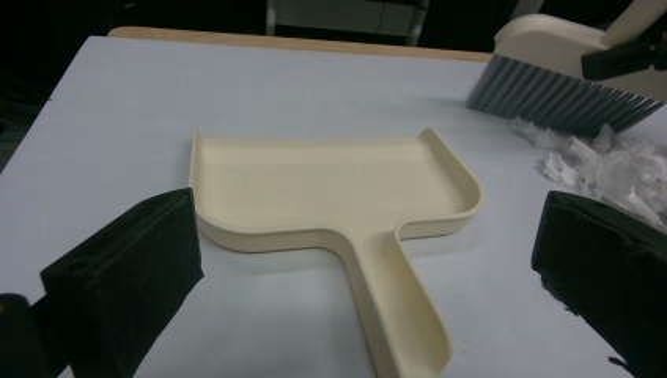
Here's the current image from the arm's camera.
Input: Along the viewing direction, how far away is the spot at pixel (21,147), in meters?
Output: 0.207 meters or so.
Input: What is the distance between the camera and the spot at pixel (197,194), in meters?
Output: Roughly 0.188 meters.
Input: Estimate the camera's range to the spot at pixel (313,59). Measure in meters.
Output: Roughly 0.381 meters.
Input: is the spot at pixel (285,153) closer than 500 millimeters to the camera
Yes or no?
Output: Yes
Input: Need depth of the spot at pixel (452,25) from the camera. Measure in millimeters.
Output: I'd estimate 2282 millimeters.
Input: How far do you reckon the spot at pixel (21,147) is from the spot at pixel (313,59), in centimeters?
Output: They're about 27.0 centimeters apart.
